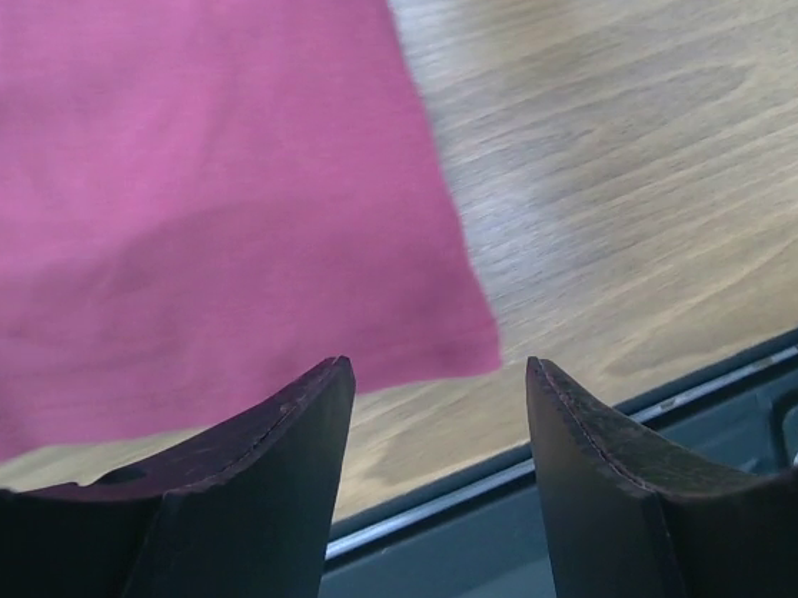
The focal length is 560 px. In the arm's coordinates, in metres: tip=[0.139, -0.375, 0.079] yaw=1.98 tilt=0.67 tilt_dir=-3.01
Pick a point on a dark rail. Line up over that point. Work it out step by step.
Dark rail: at (742, 374)
Spot straight below the gripper: (408, 312)
Gap right in the image ≈ 0.150 m
Gap up in the image ≈ -0.038 m
Image right, in the arm's axes = (cos(yaw), sin(yaw)) = (cos(1.98), sin(1.98)) = (-0.398, 0.917)
Image up, in the arm's axes = (-sin(yaw), cos(yaw)) = (-0.917, -0.398)
Move = gap right × image right + gap up × image up = 0.150 × (-0.398, 0.917) + (-0.038) × (-0.917, -0.398) = (-0.025, 0.153) m
Goal = tip + move = (0.139, -0.375) + (-0.025, 0.153) = (0.114, -0.222) m
Length of the move = √((-0.025)² + 0.153²) = 0.155 m
Lined up to begin with (within 0.02 m)? 0.155 ≥ 0.02, so no
